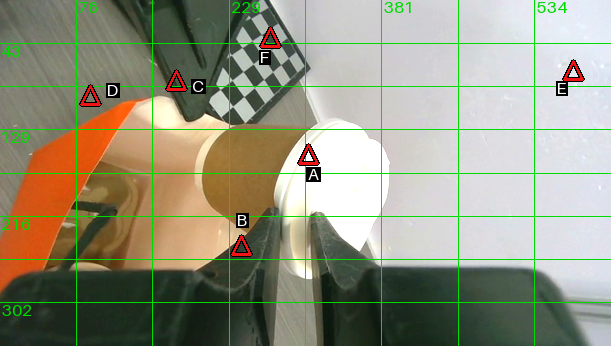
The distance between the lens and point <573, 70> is 49 centimeters.
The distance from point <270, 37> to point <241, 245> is 64 centimeters.
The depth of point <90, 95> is 41 centimeters.
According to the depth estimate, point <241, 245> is 10 centimeters from the camera.
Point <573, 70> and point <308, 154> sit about 57 centimeters from each other.
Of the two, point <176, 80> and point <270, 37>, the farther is point <270, 37>.
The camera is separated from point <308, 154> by 14 centimeters.
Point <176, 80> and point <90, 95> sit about 31 centimeters from each other.
